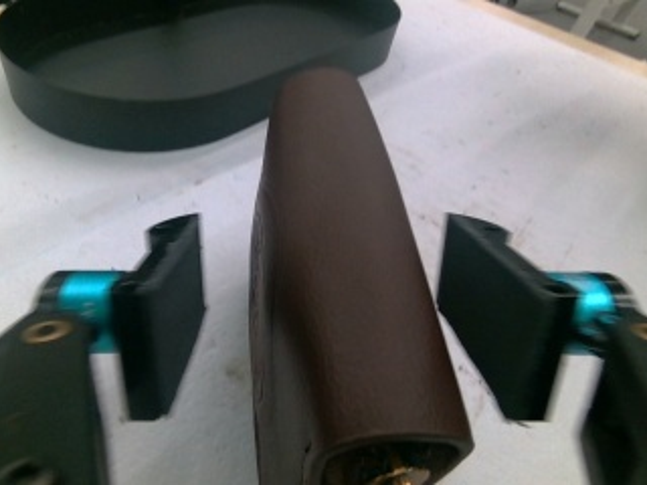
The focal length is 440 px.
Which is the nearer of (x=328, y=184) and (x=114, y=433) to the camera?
(x=328, y=184)

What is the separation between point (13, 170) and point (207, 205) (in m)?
0.092

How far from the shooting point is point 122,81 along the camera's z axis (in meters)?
0.258

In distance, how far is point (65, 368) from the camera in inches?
2.25

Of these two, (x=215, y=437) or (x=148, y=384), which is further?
(x=215, y=437)

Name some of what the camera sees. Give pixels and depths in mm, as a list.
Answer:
- case (338, 273): 84 mm

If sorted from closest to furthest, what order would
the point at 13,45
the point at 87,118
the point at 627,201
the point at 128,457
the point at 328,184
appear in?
the point at 328,184 < the point at 128,457 < the point at 87,118 < the point at 13,45 < the point at 627,201

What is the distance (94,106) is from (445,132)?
0.209 m

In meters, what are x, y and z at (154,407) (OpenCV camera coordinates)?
(-0.031, 0.030, 0.078)

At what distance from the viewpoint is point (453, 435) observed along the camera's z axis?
0.068 meters

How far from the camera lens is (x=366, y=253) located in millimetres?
87

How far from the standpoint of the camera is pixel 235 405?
143 millimetres

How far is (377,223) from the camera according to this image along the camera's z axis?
9.4cm

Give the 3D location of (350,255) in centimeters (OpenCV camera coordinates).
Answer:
(0.5, 0.3, 8.7)

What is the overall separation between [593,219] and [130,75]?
0.940 feet

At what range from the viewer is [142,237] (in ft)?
0.596

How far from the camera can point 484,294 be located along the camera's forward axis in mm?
94

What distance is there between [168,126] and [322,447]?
0.188 meters
